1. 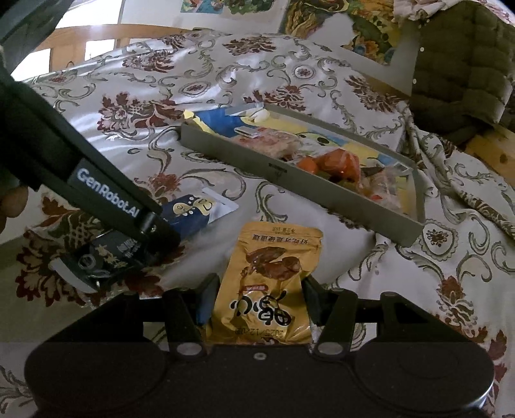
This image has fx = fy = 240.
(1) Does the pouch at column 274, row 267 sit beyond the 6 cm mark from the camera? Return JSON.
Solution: {"value": true}
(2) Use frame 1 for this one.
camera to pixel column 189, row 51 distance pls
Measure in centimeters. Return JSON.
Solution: {"value_cm": 54.4}
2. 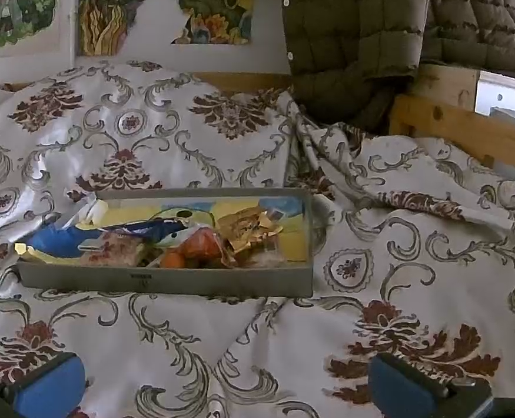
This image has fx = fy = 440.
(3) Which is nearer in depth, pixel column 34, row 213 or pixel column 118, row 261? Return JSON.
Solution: {"value": "pixel column 118, row 261"}
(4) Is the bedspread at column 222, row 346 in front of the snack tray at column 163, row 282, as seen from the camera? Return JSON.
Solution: {"value": true}
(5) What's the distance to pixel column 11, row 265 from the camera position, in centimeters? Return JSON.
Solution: {"value_cm": 47.5}
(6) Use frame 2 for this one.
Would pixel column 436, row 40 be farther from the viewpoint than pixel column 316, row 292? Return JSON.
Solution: {"value": true}
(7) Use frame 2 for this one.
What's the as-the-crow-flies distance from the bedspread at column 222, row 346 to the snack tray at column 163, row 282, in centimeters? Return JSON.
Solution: {"value_cm": 11.1}
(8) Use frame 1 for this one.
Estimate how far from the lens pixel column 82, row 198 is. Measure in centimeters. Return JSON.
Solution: {"value_cm": 6.4}
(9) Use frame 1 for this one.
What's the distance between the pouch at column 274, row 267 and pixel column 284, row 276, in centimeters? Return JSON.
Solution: {"value_cm": 1.0}
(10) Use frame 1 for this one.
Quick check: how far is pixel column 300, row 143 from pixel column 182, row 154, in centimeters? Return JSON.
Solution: {"value_cm": 17.5}
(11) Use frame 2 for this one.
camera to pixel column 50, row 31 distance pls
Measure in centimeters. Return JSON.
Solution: {"value_cm": 115.1}
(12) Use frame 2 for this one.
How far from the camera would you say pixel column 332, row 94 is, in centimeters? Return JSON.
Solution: {"value_cm": 94.7}
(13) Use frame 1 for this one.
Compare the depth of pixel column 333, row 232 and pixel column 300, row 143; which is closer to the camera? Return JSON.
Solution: {"value": "pixel column 333, row 232"}
